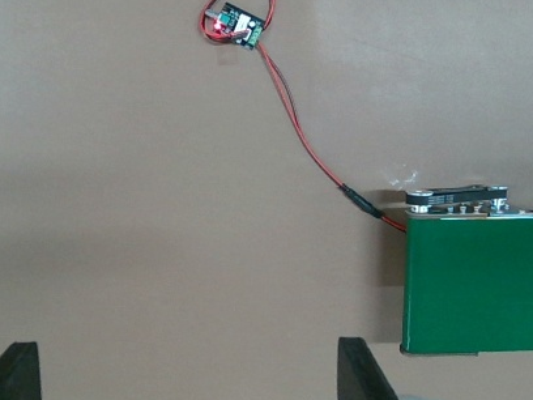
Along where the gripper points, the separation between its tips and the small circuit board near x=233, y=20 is 40.8 centimetres.
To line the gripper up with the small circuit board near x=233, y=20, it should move 2.0 centimetres right and 18.0 centimetres up.
